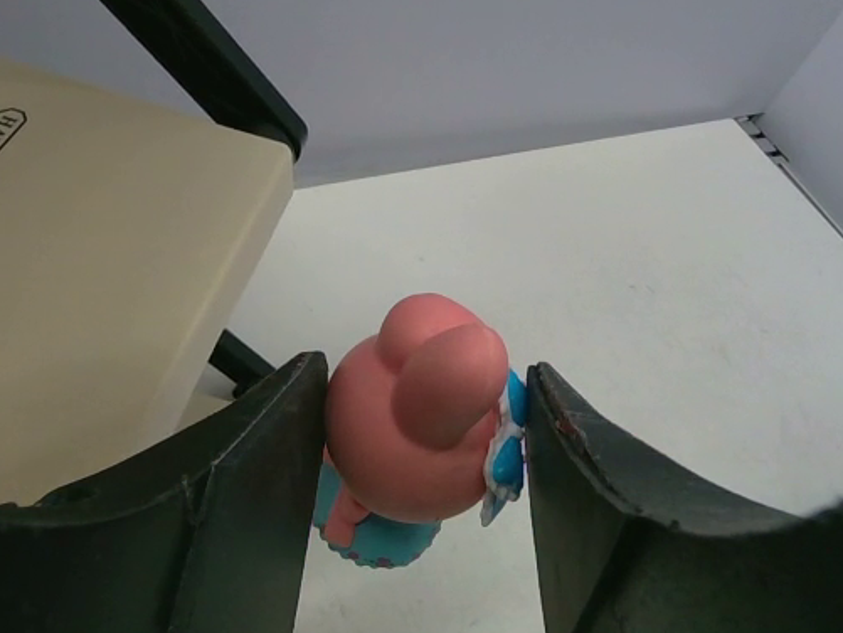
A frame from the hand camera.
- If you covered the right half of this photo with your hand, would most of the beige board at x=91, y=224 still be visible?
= yes
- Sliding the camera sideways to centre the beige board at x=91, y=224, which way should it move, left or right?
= left
